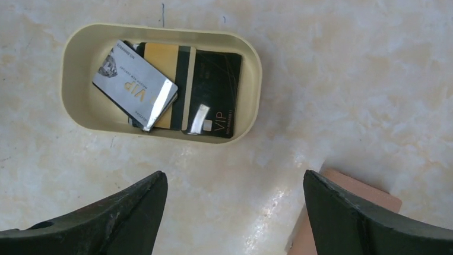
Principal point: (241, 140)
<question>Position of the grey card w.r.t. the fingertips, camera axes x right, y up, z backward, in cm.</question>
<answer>-10.3, 7.5, -11.9</answer>
